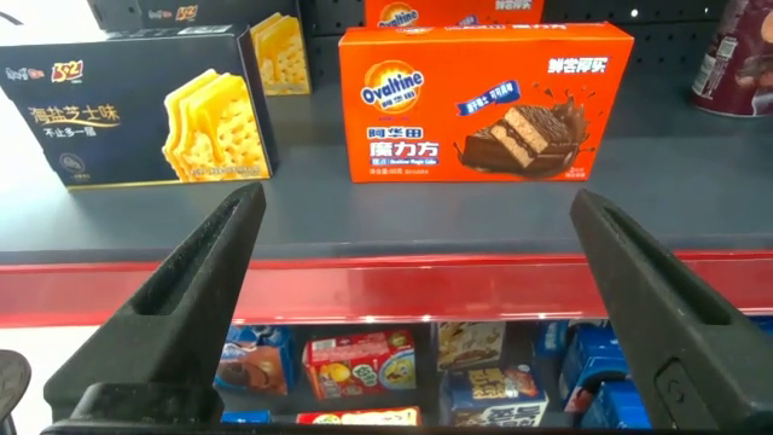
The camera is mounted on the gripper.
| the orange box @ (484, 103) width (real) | 0.10 meters |
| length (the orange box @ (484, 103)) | 0.17 meters |
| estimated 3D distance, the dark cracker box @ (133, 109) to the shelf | 0.17 meters |
